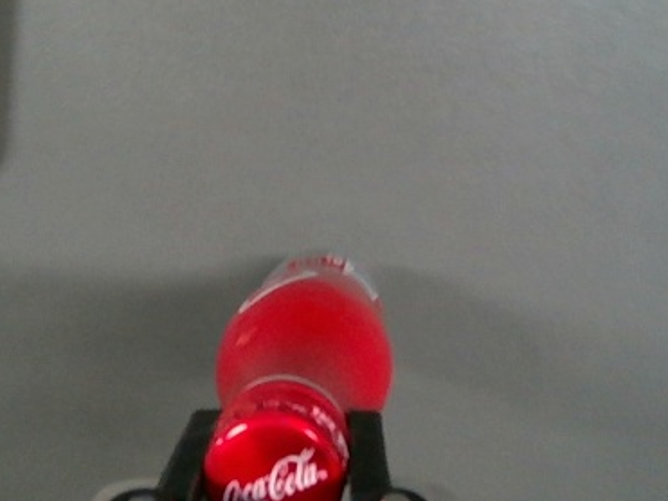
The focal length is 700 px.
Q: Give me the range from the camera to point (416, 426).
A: Approximately 36.7 centimetres.
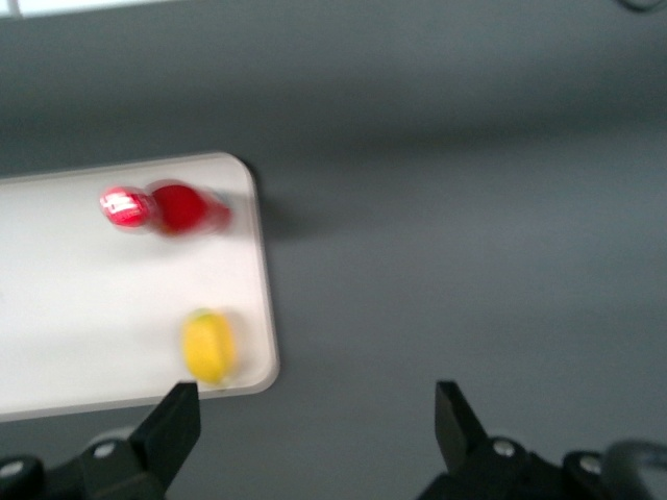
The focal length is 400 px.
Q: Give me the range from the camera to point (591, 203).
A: Approximately 44.6 centimetres.
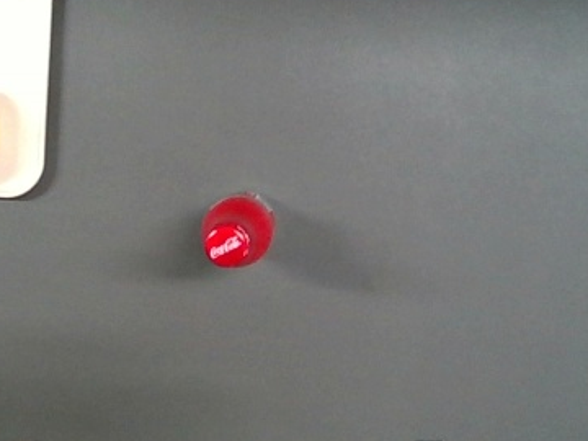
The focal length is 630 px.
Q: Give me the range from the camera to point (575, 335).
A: Approximately 58.1 centimetres.
